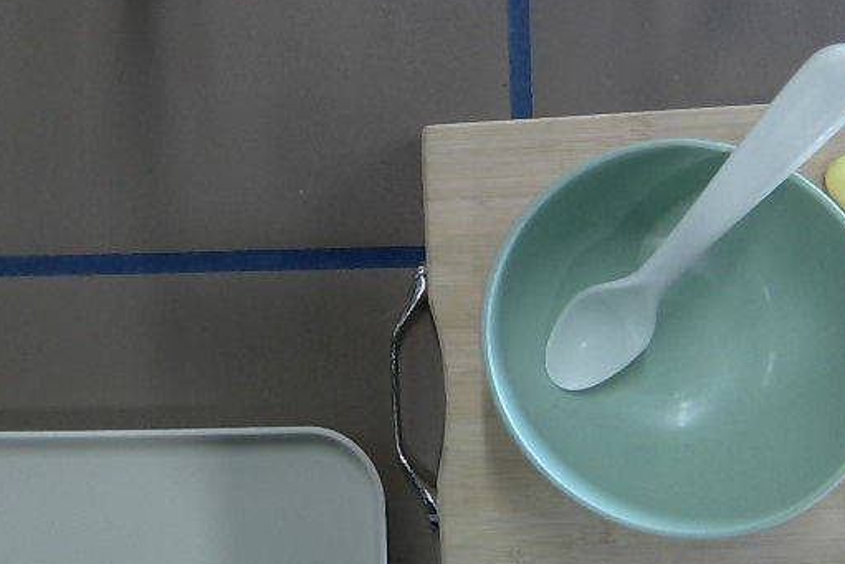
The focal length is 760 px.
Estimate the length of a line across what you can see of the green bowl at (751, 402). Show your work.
Real size ≈ 13.4 cm
Edge pixels: (688, 141), (688, 536)
Size in pixels = 536 − 141 = 395 px
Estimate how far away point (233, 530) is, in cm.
35.7
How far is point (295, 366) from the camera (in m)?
0.360
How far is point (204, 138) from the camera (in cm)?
37.2
